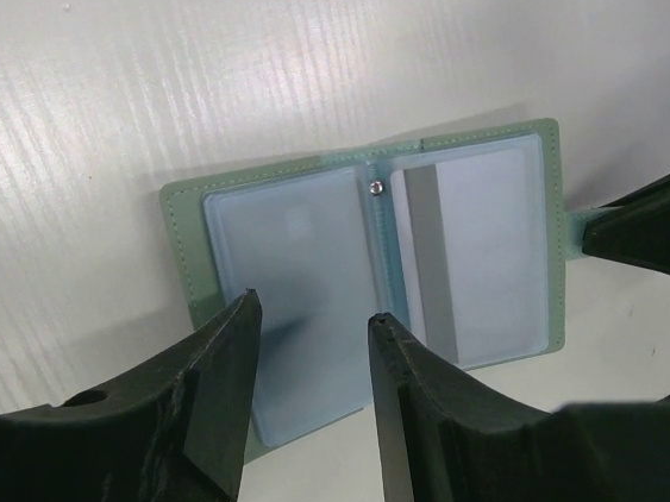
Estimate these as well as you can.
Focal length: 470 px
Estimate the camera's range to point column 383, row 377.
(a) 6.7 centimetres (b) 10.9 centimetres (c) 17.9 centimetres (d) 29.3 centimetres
b
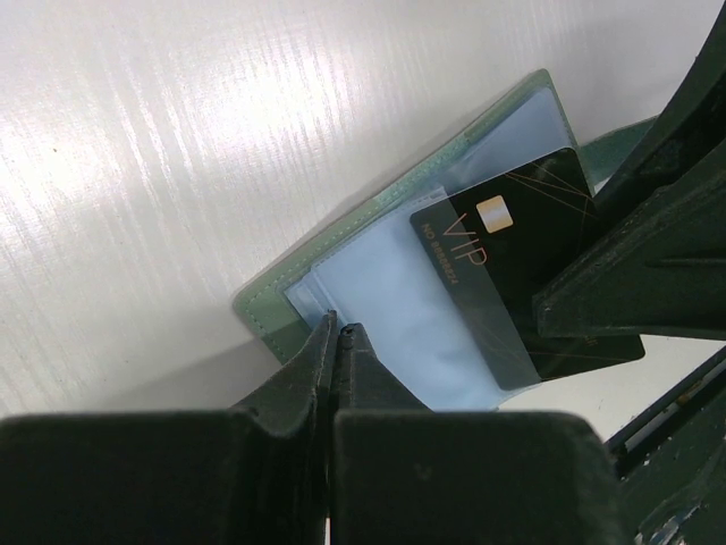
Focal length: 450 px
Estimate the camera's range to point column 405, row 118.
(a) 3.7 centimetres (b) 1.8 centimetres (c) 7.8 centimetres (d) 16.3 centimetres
d
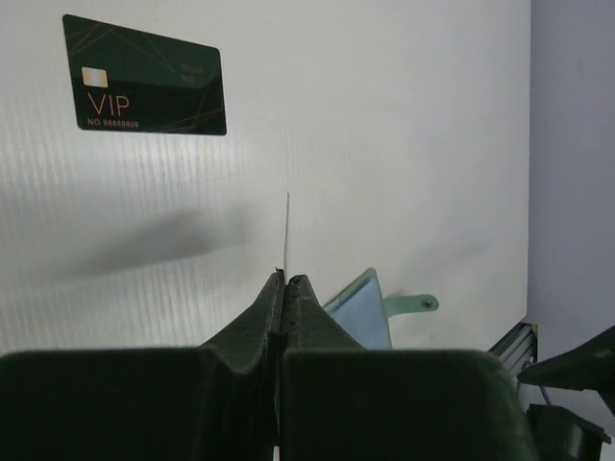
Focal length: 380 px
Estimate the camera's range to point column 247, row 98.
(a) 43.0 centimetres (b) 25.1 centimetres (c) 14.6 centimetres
b
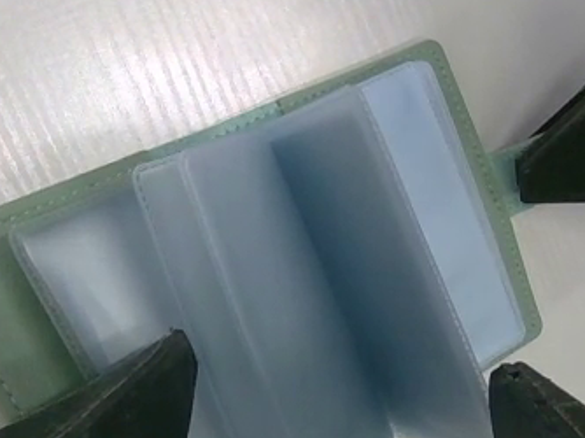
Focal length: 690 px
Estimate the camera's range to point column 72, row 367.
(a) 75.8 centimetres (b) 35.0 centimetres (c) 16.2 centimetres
c
